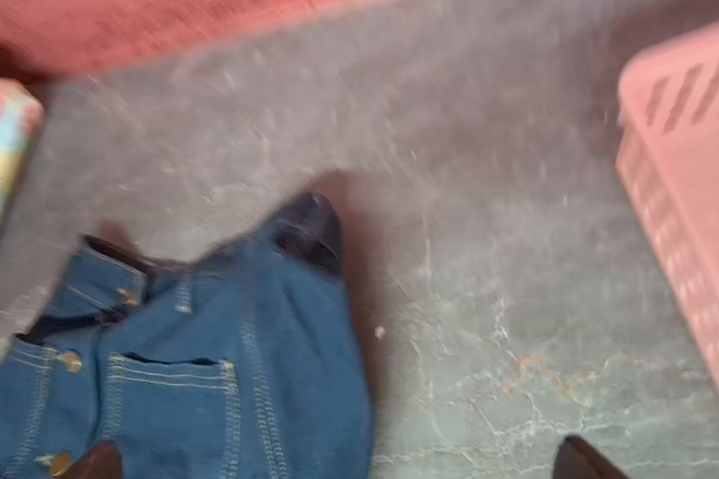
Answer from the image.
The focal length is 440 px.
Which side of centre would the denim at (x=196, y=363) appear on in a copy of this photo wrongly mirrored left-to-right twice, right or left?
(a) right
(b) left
b
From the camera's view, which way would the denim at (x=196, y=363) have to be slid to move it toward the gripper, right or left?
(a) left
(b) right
b
